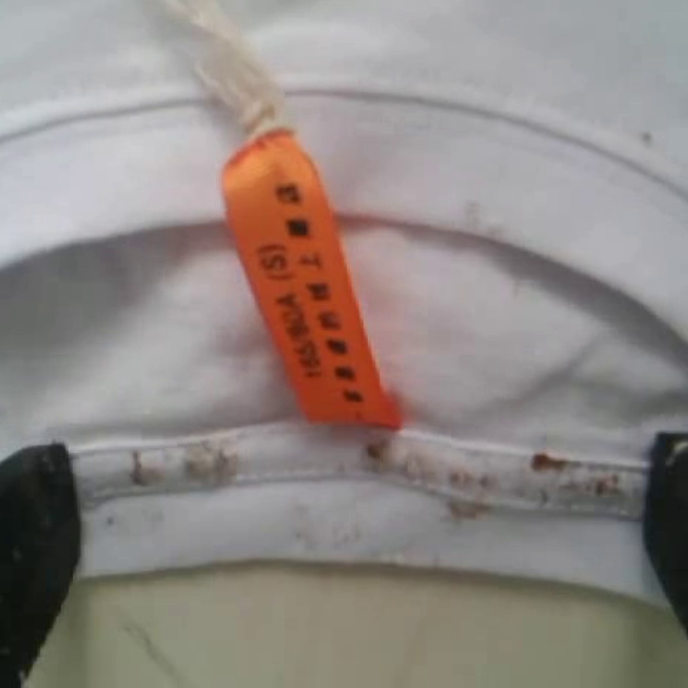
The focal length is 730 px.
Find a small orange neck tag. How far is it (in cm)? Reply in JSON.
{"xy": [282, 219], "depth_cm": 9.7}
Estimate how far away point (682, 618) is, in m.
0.110
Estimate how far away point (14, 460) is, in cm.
10.7
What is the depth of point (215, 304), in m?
0.112
